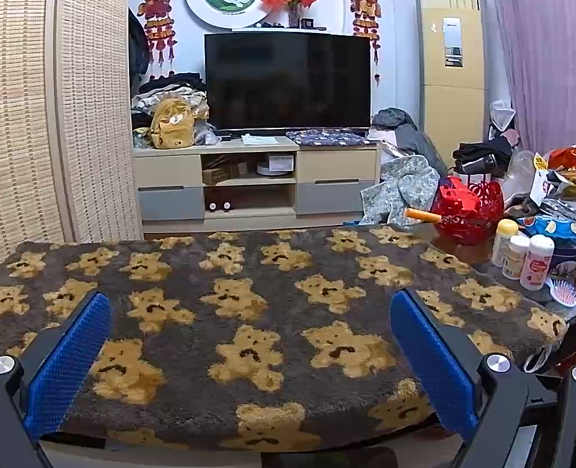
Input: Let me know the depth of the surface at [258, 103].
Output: about 2012 mm
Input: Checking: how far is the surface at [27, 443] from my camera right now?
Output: about 44 mm
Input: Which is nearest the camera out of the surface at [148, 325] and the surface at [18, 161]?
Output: the surface at [148, 325]
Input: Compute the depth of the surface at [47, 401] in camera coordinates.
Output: about 65 mm
